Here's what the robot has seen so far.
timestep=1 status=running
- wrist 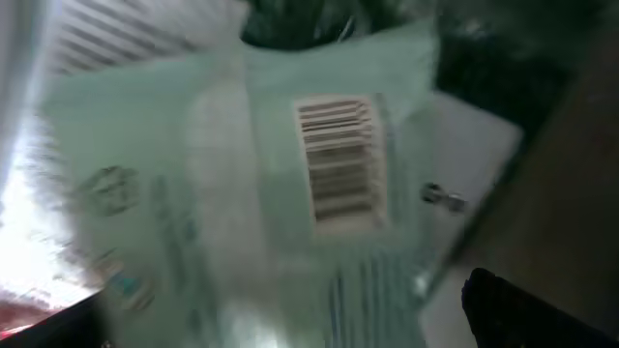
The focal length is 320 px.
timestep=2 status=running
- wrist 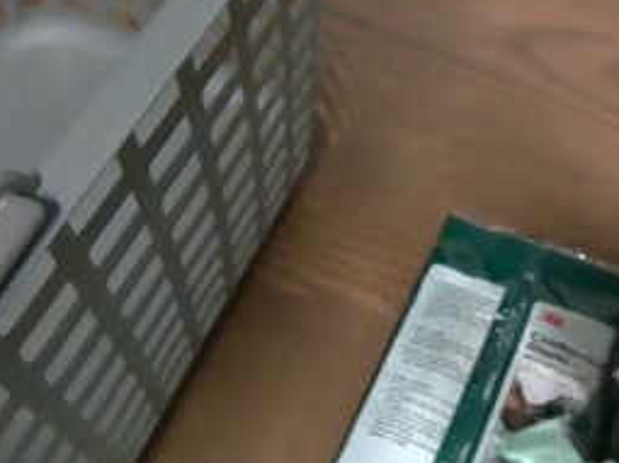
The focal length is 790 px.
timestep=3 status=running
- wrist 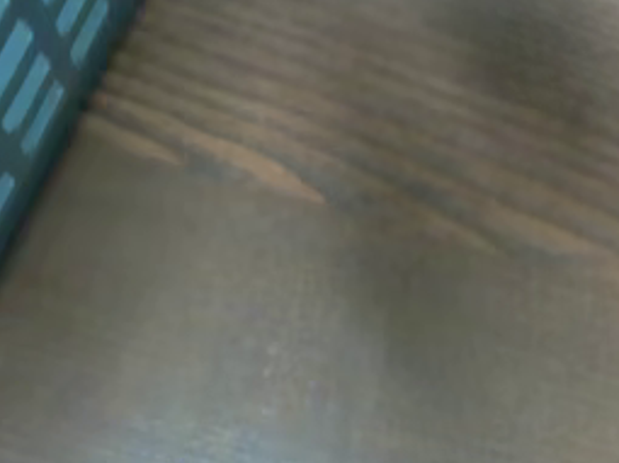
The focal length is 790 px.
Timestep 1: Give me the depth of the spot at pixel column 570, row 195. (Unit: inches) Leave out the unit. 4.1
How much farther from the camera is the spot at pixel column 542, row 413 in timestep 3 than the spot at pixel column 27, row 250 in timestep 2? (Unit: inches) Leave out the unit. 4.1
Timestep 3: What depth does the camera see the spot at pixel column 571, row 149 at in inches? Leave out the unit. 13.4
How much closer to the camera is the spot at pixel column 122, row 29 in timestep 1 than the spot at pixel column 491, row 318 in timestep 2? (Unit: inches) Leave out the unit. 15.3
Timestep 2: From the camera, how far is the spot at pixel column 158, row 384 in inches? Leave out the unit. 16.0
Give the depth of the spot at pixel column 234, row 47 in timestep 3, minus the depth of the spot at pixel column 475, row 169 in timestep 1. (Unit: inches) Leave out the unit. 10.2
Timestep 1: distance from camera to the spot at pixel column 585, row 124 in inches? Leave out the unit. 3.8
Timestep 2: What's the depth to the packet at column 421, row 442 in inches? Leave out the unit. 17.2
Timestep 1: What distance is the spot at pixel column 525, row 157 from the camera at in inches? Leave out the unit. 3.9
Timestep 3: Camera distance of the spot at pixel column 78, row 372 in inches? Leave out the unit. 13.0
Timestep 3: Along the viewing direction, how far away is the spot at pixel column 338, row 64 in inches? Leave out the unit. 14.0
